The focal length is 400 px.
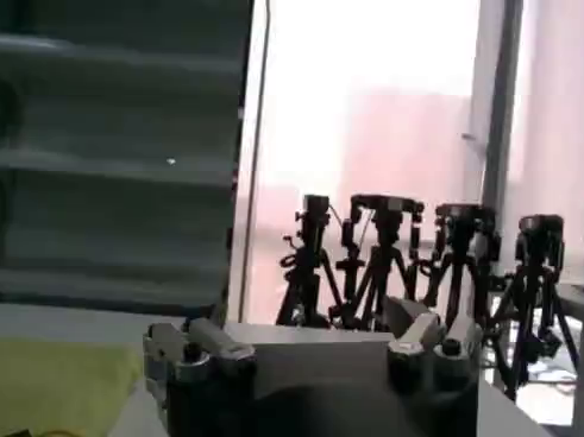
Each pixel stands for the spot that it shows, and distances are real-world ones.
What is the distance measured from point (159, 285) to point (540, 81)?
1.817m

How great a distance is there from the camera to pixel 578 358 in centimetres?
122.8

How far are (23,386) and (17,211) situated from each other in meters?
1.322

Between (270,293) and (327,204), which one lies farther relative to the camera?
(270,293)

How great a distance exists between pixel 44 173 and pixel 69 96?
31.2 cm

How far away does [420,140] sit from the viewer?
1.746m

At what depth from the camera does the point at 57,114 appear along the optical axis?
1.525m

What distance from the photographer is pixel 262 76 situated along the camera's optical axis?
1.608 m

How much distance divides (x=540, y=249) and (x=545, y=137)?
0.728 m

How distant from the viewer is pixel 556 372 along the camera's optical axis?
5.978 ft

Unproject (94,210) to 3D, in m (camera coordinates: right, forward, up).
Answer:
(-0.744, 1.496, 0.029)

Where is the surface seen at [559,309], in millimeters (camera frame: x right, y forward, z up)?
(877, 1257, -298)

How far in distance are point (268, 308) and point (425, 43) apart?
1.334 m

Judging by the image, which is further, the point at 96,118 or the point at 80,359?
the point at 96,118

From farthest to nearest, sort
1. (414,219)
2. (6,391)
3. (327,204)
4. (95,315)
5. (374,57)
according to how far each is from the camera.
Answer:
1. (374,57)
2. (414,219)
3. (327,204)
4. (95,315)
5. (6,391)

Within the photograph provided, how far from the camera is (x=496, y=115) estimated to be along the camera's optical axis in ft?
5.738

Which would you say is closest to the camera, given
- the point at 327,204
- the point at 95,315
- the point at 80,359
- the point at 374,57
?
the point at 80,359

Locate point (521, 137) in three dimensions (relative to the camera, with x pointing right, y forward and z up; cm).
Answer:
(103.3, 174.9, 36.6)

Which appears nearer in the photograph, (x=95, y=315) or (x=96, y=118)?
(x=95, y=315)

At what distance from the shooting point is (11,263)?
1379mm

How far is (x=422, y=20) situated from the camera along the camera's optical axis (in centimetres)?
173.1

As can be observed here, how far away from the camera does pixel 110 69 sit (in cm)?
124.7

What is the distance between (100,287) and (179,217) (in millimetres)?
425
